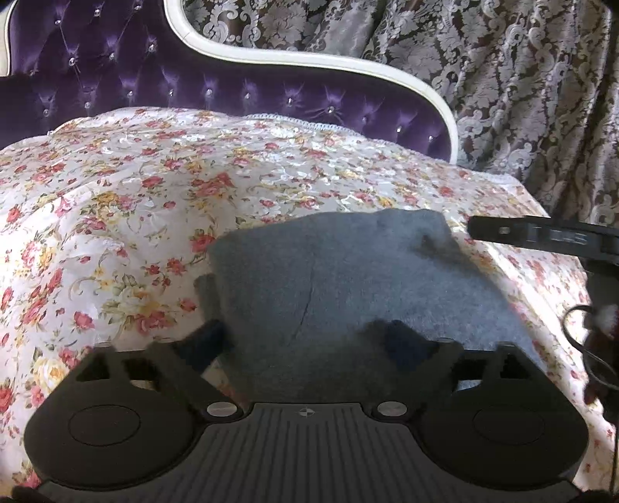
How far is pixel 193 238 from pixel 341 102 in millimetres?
519

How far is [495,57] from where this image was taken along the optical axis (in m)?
0.486

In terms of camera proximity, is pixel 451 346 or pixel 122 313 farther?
pixel 122 313

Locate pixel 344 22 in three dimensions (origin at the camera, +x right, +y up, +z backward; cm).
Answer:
(8.9, 53.8, -48.9)

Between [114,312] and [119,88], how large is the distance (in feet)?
1.913

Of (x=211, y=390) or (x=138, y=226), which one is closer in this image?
(x=211, y=390)

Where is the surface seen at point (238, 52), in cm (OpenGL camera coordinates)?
(-15.1, 46.4, -51.5)

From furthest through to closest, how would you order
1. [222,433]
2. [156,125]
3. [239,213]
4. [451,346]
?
[156,125]
[239,213]
[451,346]
[222,433]

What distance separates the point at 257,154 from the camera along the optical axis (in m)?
0.377

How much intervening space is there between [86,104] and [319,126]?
535 mm

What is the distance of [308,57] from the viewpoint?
53.7 centimetres

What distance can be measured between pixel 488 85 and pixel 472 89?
1.98 inches

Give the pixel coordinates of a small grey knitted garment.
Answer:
(348, 279)

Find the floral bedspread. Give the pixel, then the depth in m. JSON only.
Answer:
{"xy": [116, 201], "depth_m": 0.230}

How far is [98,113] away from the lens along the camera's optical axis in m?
0.453

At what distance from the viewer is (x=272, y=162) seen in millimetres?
366

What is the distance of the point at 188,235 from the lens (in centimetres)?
22.3

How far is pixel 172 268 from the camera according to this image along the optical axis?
0.634 ft

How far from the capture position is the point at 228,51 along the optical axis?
1.669 feet
